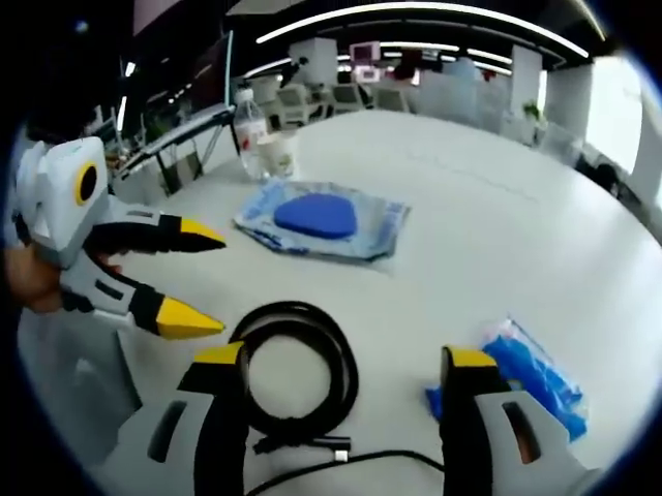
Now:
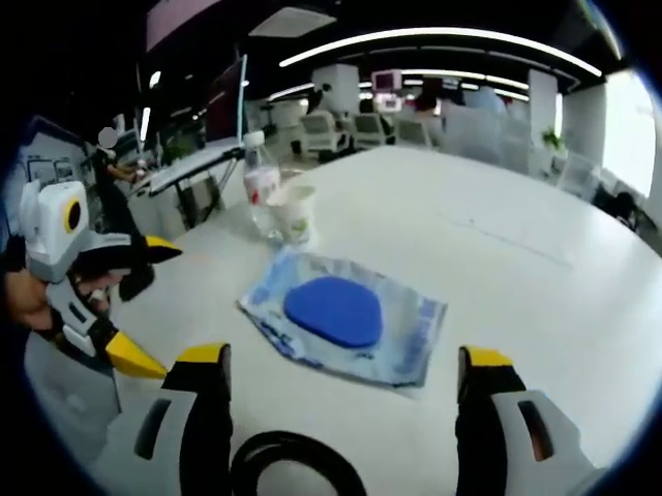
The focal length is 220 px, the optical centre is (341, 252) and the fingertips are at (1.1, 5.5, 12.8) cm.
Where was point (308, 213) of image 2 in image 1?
[292, 150]
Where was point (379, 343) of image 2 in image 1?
[354, 233]
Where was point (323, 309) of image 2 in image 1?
[307, 215]
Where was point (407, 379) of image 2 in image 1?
[379, 251]
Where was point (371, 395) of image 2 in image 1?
[350, 271]
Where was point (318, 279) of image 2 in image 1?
[301, 196]
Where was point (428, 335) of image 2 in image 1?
[395, 222]
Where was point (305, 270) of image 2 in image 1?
[291, 192]
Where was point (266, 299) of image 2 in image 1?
[258, 215]
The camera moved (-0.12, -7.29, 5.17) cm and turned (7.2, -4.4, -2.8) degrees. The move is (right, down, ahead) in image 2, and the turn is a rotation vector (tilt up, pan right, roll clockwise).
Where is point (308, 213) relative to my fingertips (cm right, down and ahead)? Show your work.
Same point in image 1: (292, 150)
Lens distortion: too large to triangulate
Depth by eye ≈ 29.6 cm
Right of the camera = (x - centre x) × depth / focal length = (308 - 341) × 29.6 / 220 = -4.4 cm
Down from the camera = (y - centre y) × depth / focal length = (213 - 252) × 29.6 / 220 = -5.2 cm
Offset = (right, down, depth) - fingertips = (-4.4, -5.2, 29.6) - (1.1, 5.5, 12.8) = (-5.5, -10.7, 16.8) cm
Between the fingers? no
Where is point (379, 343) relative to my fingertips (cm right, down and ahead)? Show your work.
Same point in image 1: (354, 233)
Lens distortion: too large to triangulate
Depth by eye ≈ 18.6 cm
Right of the camera ≈ 3.5 cm
Down from the camera ≈ 8.3 cm
Offset = (right, down, depth) - fingertips = (3.5, 8.3, 18.6) - (1.1, 5.5, 12.8) = (2.4, 2.8, 5.8) cm
Between the fingers? no
